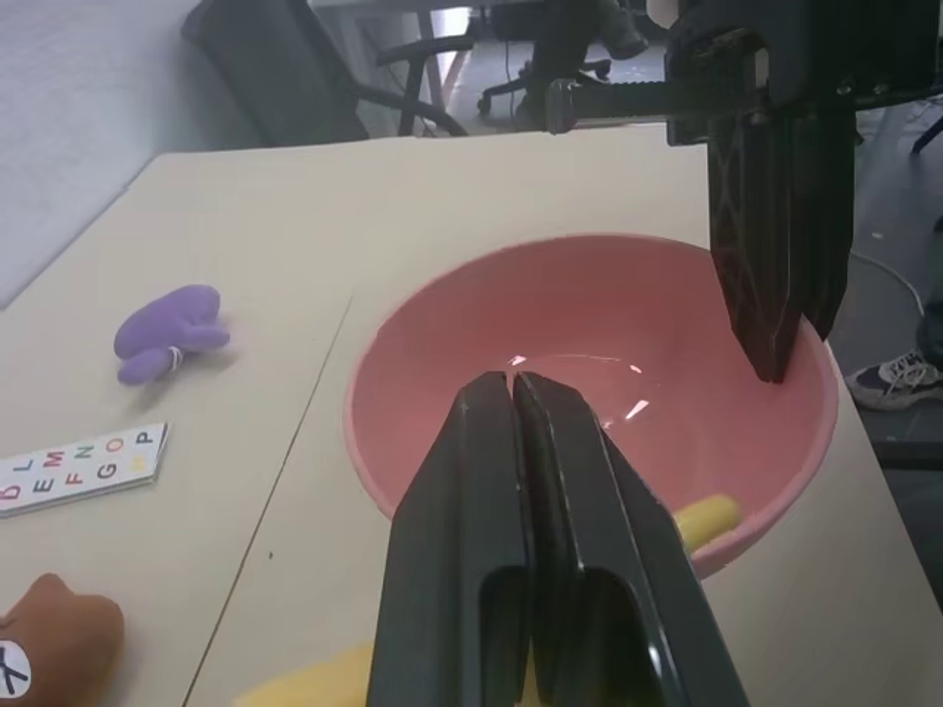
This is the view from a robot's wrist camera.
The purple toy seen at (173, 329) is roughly 95 millimeters across.
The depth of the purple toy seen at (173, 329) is 503 millimeters.
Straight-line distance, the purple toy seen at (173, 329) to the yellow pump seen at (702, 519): 500 millimeters.
